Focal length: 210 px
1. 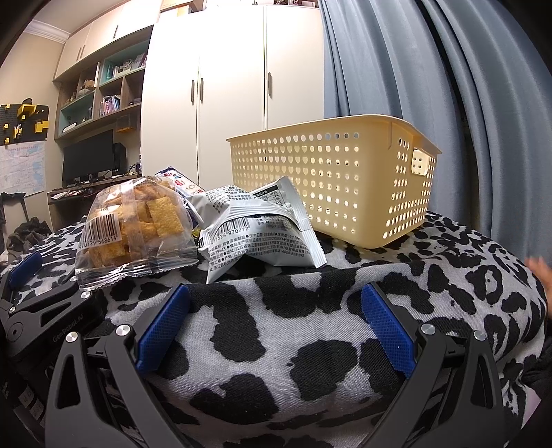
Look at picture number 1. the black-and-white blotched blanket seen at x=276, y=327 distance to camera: 95 millimeters
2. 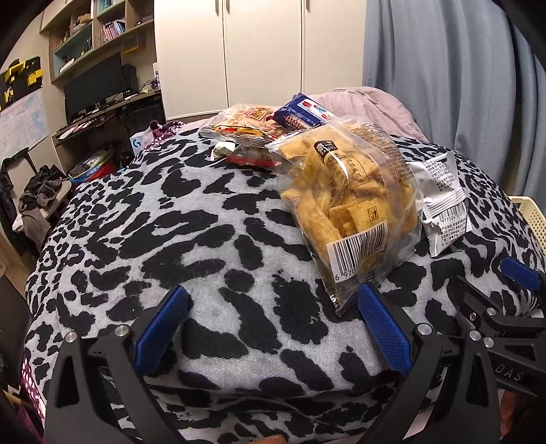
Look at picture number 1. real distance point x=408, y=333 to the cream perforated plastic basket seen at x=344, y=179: 126 millimeters
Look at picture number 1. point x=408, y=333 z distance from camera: 62 millimeters
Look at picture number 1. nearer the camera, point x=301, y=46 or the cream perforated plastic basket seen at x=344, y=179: the cream perforated plastic basket seen at x=344, y=179
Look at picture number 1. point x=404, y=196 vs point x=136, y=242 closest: point x=136, y=242
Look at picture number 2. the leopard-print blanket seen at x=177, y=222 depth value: 162 millimeters
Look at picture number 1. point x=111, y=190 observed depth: 119 millimeters
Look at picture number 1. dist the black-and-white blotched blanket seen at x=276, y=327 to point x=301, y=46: 1593 millimeters
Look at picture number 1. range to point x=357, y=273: 118 millimeters
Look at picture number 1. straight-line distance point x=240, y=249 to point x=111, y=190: 106 millimeters
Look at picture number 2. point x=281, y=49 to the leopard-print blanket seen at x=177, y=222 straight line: 1242 millimeters
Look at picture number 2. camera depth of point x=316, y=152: 111 millimeters
